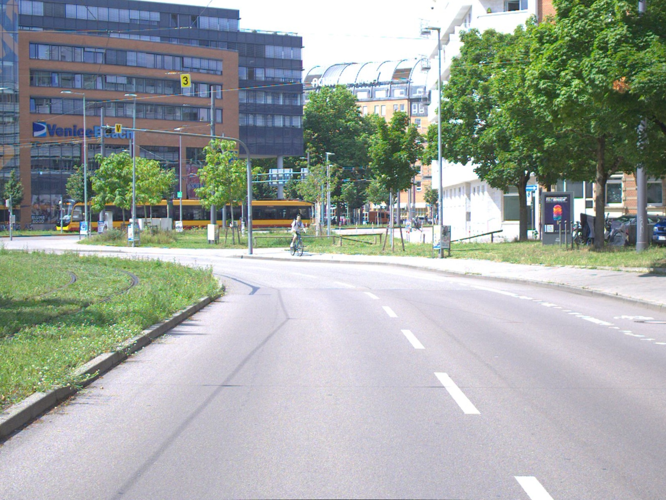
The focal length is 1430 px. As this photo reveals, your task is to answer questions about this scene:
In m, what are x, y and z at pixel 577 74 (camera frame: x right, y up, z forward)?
(5.95, 4.23, 34.71)

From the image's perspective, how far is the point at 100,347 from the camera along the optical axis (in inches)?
576

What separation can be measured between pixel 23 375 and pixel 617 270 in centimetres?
2747

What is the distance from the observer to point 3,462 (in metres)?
8.62

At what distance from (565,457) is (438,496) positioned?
1.71m

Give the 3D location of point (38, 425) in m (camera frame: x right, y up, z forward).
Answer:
(-2.10, -1.24, 10.15)

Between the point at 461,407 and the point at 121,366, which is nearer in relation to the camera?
the point at 461,407

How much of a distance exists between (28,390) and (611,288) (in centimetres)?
2230

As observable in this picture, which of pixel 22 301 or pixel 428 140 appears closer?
pixel 22 301

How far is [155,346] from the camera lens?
1570cm

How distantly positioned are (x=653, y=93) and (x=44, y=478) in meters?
29.0

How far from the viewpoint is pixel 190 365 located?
47.2ft

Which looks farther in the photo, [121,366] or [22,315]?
[22,315]

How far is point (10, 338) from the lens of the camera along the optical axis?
50.2 ft

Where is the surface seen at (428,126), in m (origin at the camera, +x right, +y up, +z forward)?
(4.07, 5.22, 60.74)

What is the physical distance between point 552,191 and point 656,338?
192 feet

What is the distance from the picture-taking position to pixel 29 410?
10.2m

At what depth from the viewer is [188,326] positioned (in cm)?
1911

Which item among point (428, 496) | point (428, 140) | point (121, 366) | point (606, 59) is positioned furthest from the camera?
point (428, 140)

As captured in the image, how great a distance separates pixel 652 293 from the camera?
28867mm

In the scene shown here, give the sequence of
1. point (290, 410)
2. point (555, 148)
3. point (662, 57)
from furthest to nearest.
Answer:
point (555, 148)
point (662, 57)
point (290, 410)

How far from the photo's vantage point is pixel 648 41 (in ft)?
109

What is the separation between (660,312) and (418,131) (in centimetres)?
3642
